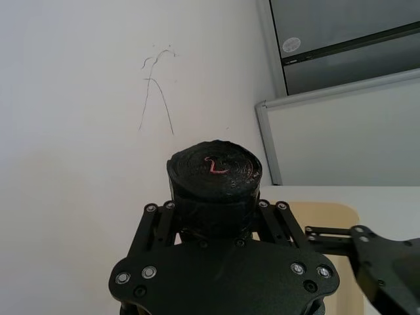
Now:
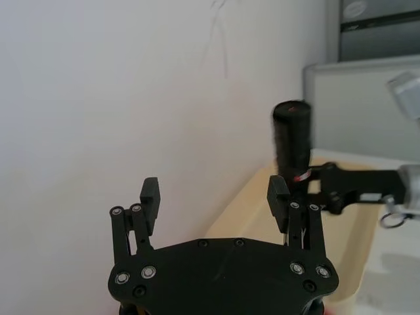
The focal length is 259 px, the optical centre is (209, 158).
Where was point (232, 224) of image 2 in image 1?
hidden
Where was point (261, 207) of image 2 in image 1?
hidden
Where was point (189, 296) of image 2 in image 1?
on the gripper
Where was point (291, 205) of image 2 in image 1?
on the gripper
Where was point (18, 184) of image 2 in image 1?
out of view
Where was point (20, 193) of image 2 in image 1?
out of view
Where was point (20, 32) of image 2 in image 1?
out of view
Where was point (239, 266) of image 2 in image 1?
on the gripper
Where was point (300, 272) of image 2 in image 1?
on the gripper
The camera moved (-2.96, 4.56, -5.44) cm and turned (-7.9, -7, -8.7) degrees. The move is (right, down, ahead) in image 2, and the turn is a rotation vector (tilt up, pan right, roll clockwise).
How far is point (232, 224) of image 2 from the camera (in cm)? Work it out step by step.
Same point in image 1: hidden, so can't triangulate
Depth ≈ 55.2 cm
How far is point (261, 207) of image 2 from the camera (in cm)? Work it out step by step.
Same point in image 1: hidden, so can't triangulate
Depth ≈ 64.0 cm
